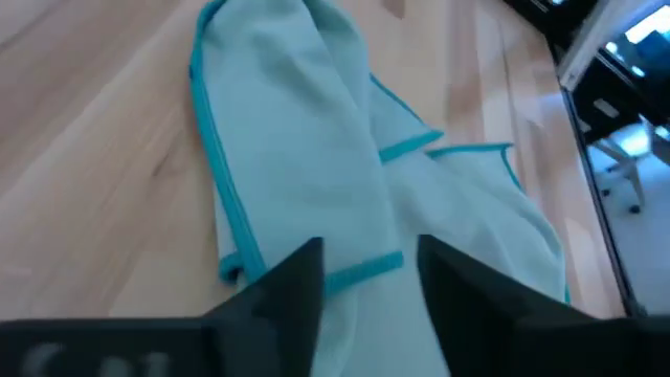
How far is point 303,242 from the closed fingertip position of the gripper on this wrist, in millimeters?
26

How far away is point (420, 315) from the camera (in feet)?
0.54

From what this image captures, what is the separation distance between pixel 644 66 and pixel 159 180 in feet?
2.60

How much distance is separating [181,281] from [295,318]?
0.238 feet

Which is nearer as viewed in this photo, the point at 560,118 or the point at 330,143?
the point at 330,143

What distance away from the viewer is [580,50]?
425 millimetres

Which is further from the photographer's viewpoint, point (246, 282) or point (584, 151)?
point (584, 151)

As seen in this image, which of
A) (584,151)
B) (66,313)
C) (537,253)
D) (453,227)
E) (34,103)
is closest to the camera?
(66,313)

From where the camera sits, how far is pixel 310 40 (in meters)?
0.16

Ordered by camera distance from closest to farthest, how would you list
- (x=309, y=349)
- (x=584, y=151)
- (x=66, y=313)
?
(x=309, y=349)
(x=66, y=313)
(x=584, y=151)

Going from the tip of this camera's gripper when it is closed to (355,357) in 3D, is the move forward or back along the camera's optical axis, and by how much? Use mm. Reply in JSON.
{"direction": "forward", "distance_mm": 26}

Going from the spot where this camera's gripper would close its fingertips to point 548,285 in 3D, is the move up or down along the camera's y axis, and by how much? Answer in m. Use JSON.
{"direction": "down", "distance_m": 0.040}

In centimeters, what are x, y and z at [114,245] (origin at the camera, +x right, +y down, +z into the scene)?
(-7.7, 1.8, 11.5)

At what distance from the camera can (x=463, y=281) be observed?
7.4 centimetres

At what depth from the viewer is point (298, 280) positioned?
2.90 inches

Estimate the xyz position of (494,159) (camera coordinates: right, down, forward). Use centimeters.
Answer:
(11.9, -2.5, 25.6)

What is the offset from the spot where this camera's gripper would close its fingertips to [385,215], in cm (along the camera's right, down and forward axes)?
(0.9, -1.0, 2.4)

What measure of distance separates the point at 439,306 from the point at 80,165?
0.426ft

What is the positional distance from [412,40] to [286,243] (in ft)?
0.79

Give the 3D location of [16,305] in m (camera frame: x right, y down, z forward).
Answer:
(-0.093, 0.033, 0.097)

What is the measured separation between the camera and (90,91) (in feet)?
0.44

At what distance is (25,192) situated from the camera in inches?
4.33

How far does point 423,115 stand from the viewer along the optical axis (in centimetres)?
24.4

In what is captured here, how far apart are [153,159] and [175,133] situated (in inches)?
0.63

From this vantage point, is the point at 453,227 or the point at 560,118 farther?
the point at 560,118

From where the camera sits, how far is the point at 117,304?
109 millimetres

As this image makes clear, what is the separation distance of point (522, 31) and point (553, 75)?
0.08 metres
